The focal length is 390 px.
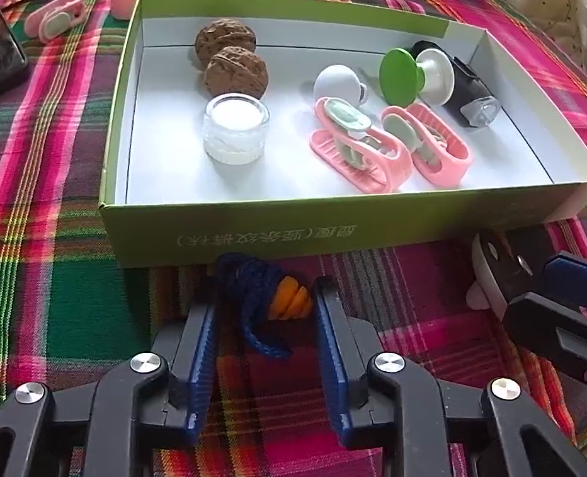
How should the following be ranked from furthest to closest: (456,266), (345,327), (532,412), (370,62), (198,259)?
(370,62), (456,266), (198,259), (345,327), (532,412)

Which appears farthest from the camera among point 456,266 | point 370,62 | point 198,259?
point 370,62

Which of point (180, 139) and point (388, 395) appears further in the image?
point (180, 139)

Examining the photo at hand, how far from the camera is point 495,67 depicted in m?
0.232

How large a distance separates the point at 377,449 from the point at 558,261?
3.97 inches

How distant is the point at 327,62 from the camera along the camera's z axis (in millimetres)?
218

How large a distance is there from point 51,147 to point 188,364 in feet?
0.416

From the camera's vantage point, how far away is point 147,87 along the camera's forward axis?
6.94 inches

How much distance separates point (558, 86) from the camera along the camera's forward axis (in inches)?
11.68

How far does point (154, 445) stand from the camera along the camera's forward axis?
0.068 meters

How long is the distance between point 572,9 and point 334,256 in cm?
83.7

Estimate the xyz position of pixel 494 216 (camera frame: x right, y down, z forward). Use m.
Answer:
(0.088, -0.007, 0.154)

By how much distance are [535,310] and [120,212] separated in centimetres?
13.1

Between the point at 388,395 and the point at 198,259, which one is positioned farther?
the point at 198,259

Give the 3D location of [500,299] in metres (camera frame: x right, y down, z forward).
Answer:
(0.075, 0.024, 0.125)

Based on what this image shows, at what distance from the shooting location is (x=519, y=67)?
0.690 feet

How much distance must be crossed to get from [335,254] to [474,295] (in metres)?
0.060

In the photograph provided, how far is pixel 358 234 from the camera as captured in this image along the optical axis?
0.136 meters

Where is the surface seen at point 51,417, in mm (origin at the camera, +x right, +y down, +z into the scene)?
(-48, 39, 63)

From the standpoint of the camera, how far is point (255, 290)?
127mm

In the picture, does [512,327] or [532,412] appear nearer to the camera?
[532,412]

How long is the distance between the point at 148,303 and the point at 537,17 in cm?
84.5

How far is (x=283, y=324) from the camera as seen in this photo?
0.429 feet
